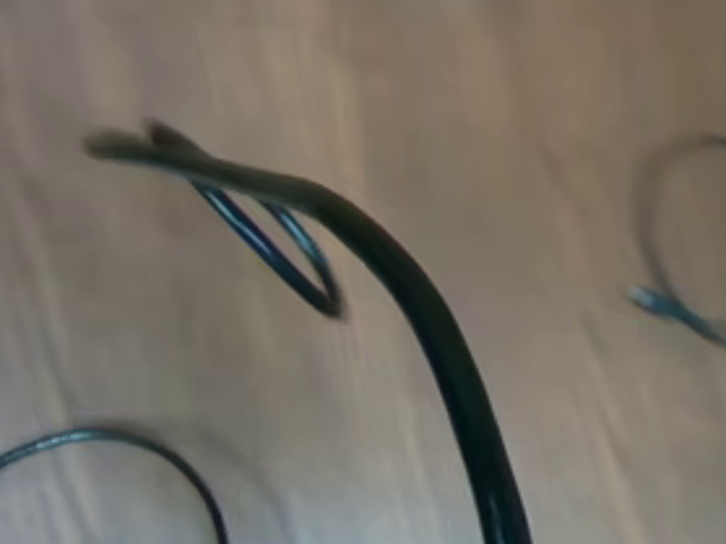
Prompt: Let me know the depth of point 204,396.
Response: 449 mm

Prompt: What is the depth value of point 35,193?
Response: 462 mm

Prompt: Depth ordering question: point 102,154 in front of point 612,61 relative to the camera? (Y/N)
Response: Y

